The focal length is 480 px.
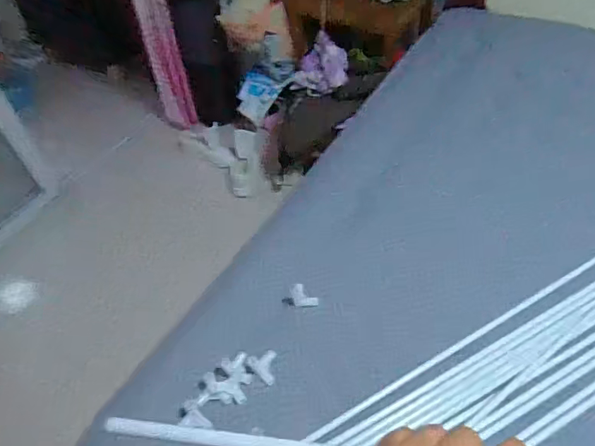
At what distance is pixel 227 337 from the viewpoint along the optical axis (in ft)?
3.372

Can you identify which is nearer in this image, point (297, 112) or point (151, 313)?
point (297, 112)

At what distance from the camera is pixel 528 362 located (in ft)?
3.025

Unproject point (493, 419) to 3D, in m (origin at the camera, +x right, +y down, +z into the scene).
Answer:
(0.366, 0.367, 0.874)

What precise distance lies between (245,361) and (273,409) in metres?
0.109

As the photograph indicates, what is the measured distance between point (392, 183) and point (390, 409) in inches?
27.25

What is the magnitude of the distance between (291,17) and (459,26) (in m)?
0.715

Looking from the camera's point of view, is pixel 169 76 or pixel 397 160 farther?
pixel 169 76

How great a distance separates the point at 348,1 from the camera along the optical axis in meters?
1.791

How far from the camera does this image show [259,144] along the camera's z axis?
2.160 metres

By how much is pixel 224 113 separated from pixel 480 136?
1.244 metres

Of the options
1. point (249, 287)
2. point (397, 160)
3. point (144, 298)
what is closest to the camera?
point (249, 287)

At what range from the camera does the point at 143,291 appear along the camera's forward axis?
2.175 meters

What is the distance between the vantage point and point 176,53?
2.152 m

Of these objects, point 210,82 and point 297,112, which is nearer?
point 297,112

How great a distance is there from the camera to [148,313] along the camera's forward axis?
7.128 ft

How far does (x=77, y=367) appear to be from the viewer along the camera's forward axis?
1993mm

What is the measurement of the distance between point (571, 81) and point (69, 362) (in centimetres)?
222.7

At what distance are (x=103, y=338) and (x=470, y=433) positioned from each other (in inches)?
82.96

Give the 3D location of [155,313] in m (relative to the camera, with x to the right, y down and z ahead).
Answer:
(-0.638, 0.409, 2.173)

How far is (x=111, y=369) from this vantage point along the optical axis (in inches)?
81.12

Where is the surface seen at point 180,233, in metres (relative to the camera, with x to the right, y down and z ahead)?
(-0.517, 0.048, 2.152)

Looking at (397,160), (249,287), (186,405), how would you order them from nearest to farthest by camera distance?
1. (186,405)
2. (249,287)
3. (397,160)
